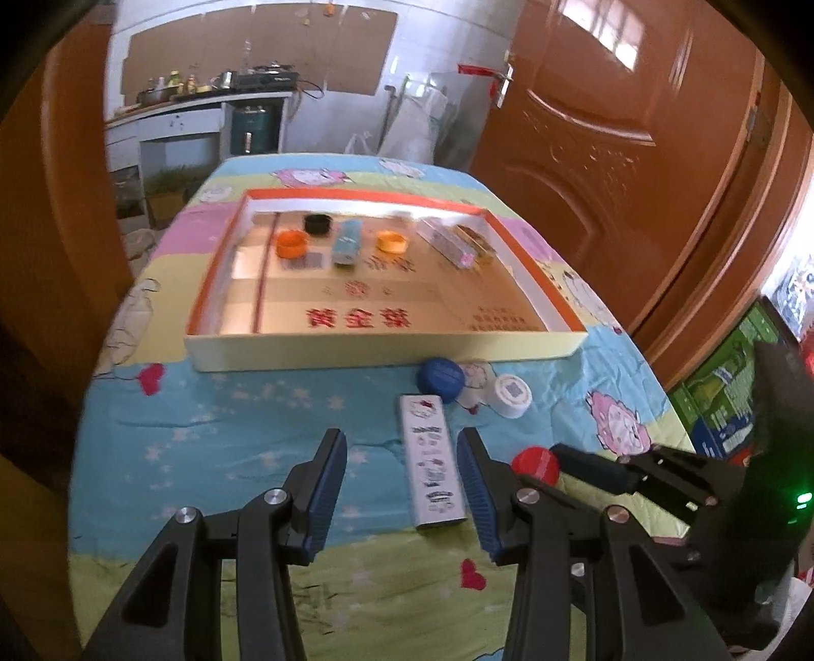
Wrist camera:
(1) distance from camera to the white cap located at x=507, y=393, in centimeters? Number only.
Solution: 19.9
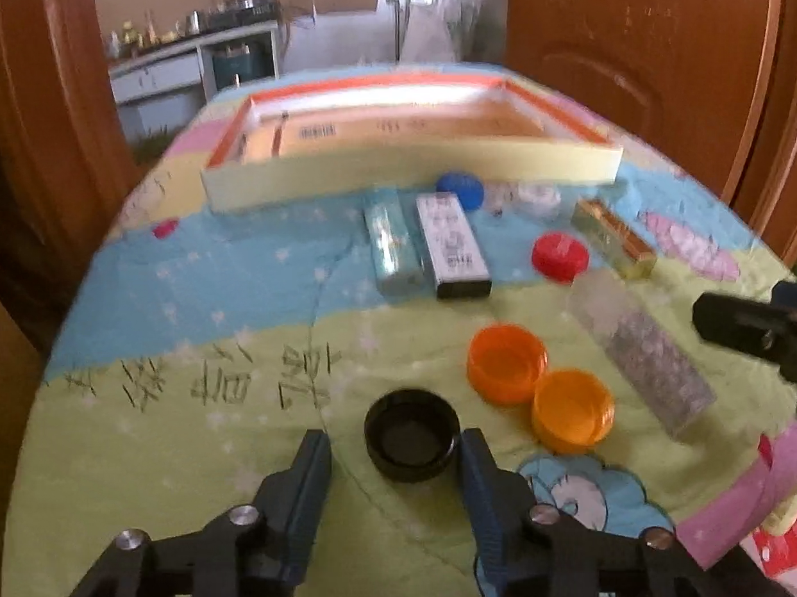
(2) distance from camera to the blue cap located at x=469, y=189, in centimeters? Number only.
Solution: 22.3
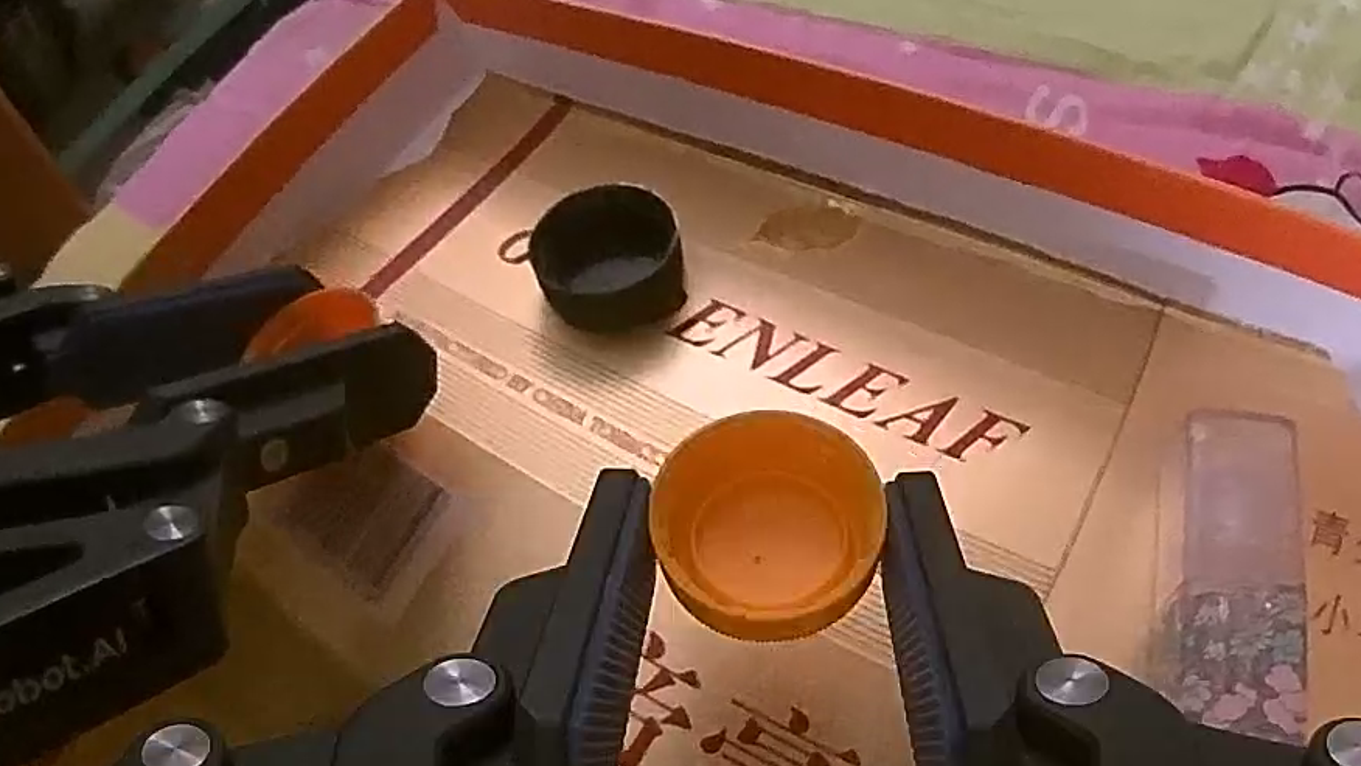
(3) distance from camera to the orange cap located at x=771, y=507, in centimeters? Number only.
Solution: 11.6
